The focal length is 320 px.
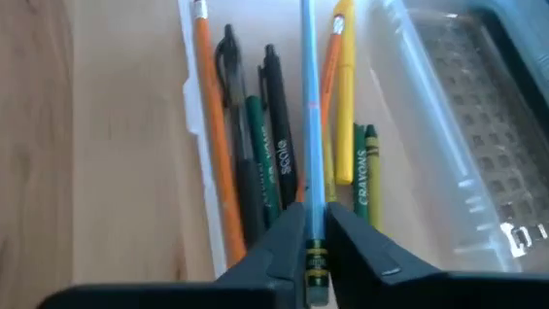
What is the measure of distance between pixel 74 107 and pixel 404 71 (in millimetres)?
214

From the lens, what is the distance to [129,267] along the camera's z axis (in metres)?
0.140

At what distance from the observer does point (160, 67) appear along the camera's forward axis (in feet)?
0.599

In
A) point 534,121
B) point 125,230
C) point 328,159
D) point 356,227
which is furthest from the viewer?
point 534,121

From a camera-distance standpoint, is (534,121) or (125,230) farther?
(534,121)

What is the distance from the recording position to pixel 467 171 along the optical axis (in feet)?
0.685

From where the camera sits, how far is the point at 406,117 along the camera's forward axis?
0.216 meters

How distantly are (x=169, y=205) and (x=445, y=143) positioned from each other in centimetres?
18.1

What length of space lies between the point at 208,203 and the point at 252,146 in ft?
0.121

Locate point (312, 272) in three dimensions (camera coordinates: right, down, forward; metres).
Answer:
(0.011, 0.033, 0.086)

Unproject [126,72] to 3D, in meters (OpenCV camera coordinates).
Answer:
(-0.081, -0.045, 0.176)

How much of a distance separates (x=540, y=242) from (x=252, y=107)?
206mm

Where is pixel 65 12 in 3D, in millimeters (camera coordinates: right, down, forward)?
(-117, -80, 180)

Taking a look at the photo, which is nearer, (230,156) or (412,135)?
(230,156)

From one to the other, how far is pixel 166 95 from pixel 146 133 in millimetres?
26

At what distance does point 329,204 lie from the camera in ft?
0.330

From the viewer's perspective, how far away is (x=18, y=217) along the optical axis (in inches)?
5.36

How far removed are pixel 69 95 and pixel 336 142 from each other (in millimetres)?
143

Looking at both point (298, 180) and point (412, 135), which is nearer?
point (298, 180)

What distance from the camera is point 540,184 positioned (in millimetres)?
216

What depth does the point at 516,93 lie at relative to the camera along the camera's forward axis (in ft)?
0.810

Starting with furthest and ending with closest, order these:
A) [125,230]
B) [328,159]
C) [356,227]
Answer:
[328,159], [125,230], [356,227]

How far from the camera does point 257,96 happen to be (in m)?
0.179
